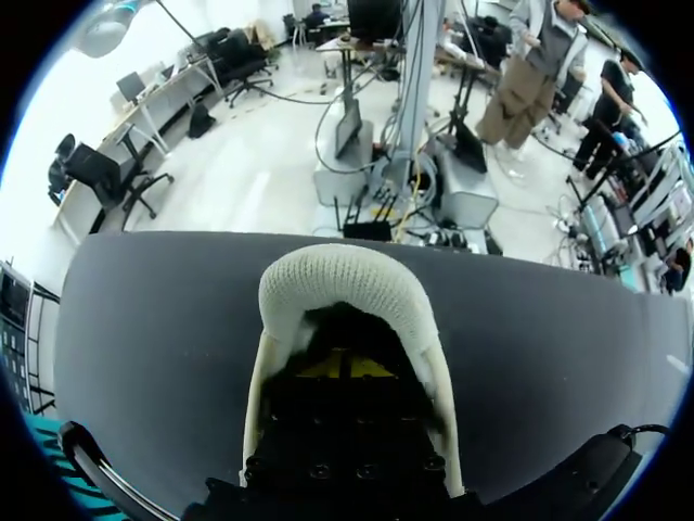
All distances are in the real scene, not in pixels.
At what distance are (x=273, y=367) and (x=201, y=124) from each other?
2630 mm

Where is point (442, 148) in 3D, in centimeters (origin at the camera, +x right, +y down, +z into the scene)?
(43.6, -54.3, 88.8)

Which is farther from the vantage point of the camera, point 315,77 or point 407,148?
point 315,77

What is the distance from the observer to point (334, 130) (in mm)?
936

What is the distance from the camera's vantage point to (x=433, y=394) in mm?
71

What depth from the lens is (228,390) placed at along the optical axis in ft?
0.462

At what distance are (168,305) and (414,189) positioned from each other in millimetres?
908

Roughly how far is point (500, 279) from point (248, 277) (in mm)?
218

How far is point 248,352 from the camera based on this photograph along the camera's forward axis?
15.5 cm

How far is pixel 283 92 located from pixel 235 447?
9.428ft

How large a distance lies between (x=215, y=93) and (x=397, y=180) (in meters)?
3.511

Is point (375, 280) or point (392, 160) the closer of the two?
point (375, 280)

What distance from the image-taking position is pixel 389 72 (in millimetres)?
1924

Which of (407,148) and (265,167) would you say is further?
(265,167)

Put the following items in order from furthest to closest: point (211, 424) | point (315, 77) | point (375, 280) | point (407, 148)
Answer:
1. point (315, 77)
2. point (407, 148)
3. point (211, 424)
4. point (375, 280)

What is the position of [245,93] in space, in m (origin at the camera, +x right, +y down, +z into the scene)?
(-1.313, -2.211, 2.098)

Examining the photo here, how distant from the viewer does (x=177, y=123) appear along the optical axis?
2.102 m

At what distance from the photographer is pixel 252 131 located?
5.303 ft

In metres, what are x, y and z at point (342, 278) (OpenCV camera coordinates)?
(-0.002, 0.004, 0.068)

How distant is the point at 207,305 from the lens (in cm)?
17.3

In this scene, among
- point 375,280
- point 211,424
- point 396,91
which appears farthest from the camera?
point 396,91

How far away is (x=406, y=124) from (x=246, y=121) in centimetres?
180.8

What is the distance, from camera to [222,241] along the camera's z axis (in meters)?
0.202
